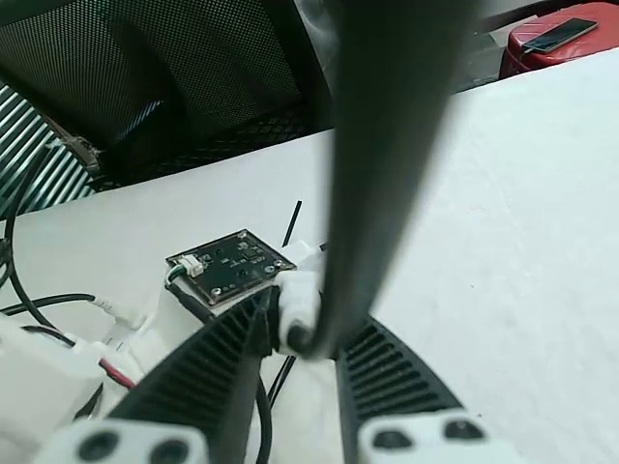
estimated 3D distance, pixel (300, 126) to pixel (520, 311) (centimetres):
48.5
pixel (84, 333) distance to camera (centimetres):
32.3
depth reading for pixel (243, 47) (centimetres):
58.7
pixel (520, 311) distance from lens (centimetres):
24.3
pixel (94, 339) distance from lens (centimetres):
31.5
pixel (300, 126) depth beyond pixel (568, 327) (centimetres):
42.9
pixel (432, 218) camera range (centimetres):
30.7
